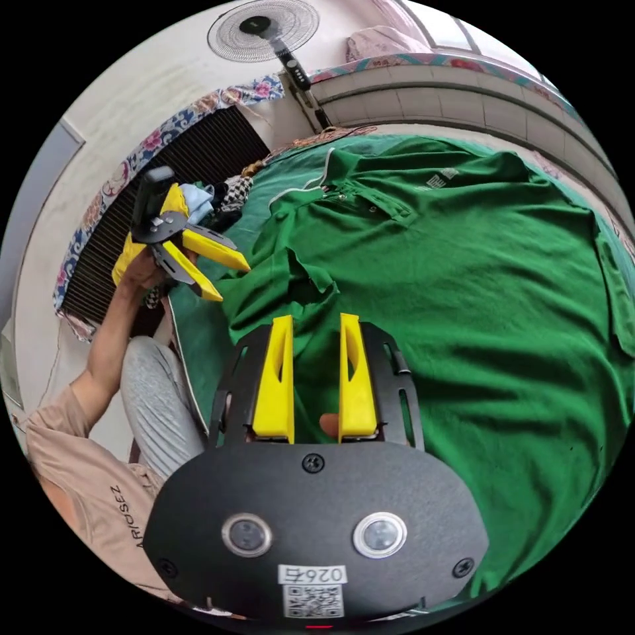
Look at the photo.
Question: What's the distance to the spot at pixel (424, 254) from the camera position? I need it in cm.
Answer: 22 centimeters

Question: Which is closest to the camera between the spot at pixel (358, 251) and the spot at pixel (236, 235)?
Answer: the spot at pixel (358, 251)

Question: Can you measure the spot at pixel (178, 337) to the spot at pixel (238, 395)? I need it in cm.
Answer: 45 centimeters

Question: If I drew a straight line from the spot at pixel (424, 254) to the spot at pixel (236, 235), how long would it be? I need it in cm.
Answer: 50 centimeters

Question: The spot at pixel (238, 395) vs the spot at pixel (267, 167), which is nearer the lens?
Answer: the spot at pixel (238, 395)

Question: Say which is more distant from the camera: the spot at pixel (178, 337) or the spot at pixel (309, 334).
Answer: the spot at pixel (178, 337)

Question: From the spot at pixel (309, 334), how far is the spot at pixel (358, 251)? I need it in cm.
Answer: 14 centimeters

